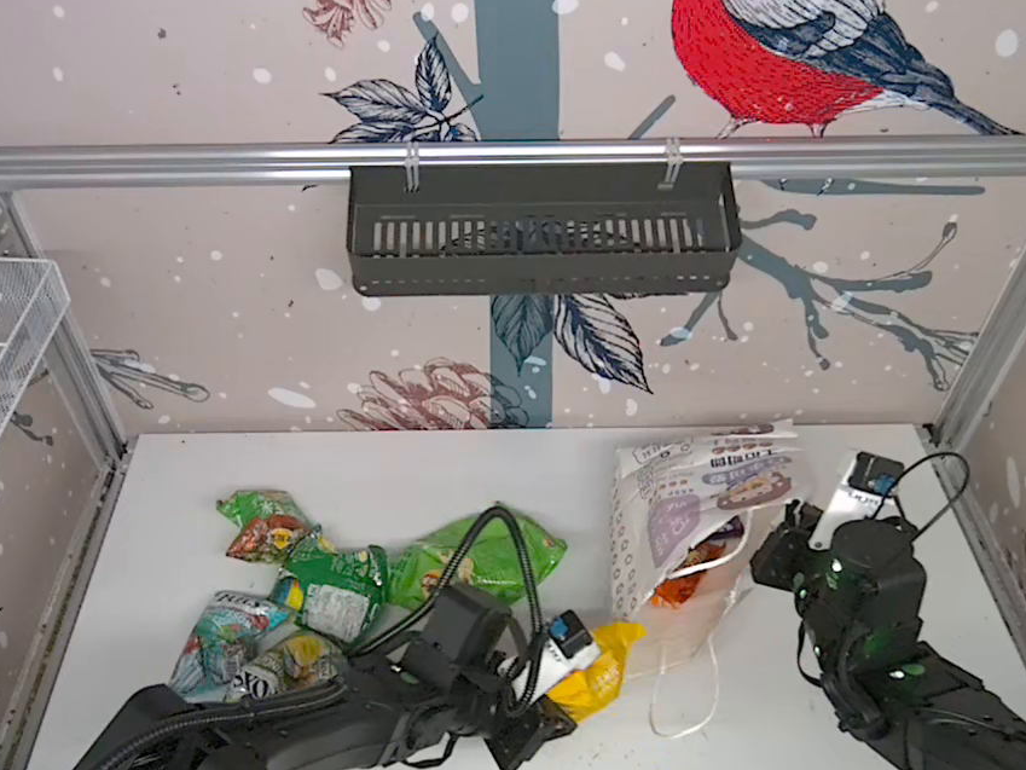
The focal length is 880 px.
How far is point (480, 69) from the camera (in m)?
0.906
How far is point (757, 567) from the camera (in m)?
0.771
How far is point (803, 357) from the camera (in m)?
1.186
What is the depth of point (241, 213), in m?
1.017
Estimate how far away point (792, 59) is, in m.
0.896
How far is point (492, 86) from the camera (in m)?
0.923
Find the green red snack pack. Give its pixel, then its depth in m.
(268, 524), 1.056 m
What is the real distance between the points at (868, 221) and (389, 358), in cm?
61.1
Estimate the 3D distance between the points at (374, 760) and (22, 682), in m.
0.616
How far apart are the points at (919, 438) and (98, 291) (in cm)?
111.0
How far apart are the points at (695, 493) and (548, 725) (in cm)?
29.8
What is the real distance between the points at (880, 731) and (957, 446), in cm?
77.2
